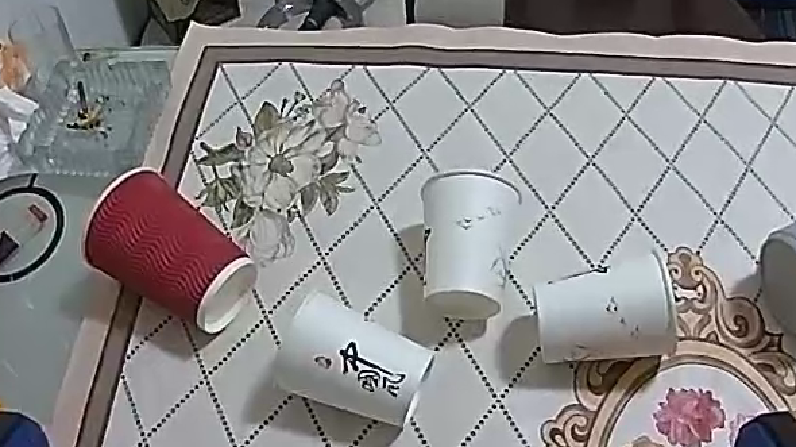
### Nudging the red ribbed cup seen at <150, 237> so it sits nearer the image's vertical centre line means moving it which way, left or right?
right

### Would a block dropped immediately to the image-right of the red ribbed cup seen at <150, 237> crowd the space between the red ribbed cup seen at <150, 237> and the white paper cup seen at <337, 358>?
yes

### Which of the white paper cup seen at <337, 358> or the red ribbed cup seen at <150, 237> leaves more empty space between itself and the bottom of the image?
the red ribbed cup

